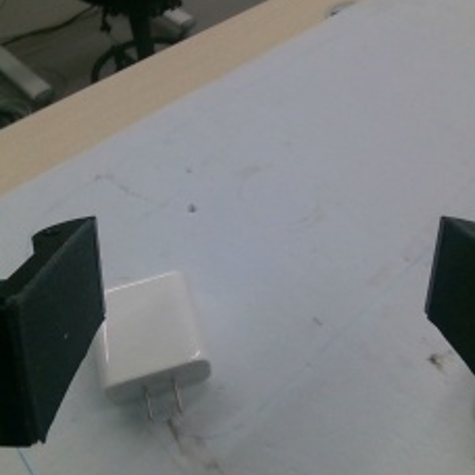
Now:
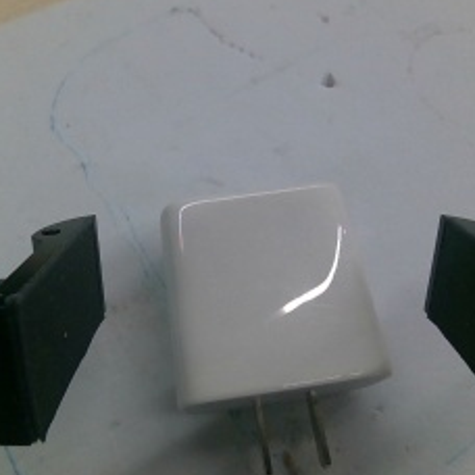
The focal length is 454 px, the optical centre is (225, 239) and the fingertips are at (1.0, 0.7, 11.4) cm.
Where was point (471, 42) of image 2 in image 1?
[276, 173]
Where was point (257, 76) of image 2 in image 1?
[148, 211]
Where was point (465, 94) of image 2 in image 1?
[272, 205]
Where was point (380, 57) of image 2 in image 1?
[222, 189]
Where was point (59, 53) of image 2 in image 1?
[28, 213]
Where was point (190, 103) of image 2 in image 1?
[109, 233]
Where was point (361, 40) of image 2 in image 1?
[211, 181]
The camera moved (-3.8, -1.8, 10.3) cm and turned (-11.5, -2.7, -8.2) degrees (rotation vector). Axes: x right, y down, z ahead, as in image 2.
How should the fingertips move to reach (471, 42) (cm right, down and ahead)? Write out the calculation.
Same point in image 1: (276, 173)
Lens distortion: small
Corrected for the turn = (276, 173) rotated by (11.5, 2.7, 8.2) degrees = (317, 86)
Disparity in x = 317 - 471 = -154 px
Pixels from centre = 317 - 225 = 92 px
Depth = (focal length * move right - pixels from centre * move ahead) / disparity = (454 * (-3.8) - 92 * 10.3) / (-154) = (-1725.2 - 947.6) / (-154) = -2672.8 / (-154) = 17.4 cm
Right of the camera ≈ 9.6 cm
Down from the camera ≈ -7.6 cm
Offset = (right, down, depth) - fingertips = (9.6, -7.6, 17.4) - (1.0, 0.7, 11.4) = (8.6, -8.3, 6.0) cm
Would the fingertips close on that exact spot? no
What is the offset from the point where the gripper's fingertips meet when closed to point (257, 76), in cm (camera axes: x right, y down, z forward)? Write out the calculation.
Same point in image 1: (148, 211)
Lens distortion: small
Corrected for the turn = (148, 211) rotated by (11.5, 2.7, 8.2) degrees = (179, 108)
Disparity in x = 179 - 257 = -78 px
Pixels from centre = 179 - 225 = -46 px
Depth = (focal length * move right - pixels from centre * move ahead) / disparity = (454 * (-3.8) - (-46) * 10.3) / (-78) = (-1725.2 - (-473.8)) / (-78) = -1251.4 / (-78) = 16.0 cm
Right of the camera = (x - centre x) * depth / focal length = (257 - 225) * 16.0 / 454 = 1.1 cm
Down from the camera = (y - centre y) * depth / focal length = (76 - 239) * 16.0 / 454 = -5.7 cm
Offset = (right, down, depth) - fingertips = (1.1, -5.7, 16.0) - (1.0, 0.7, 11.4) = (0.1, -6.4, 4.6) cm
Would the fingertips close on that exact spot? no
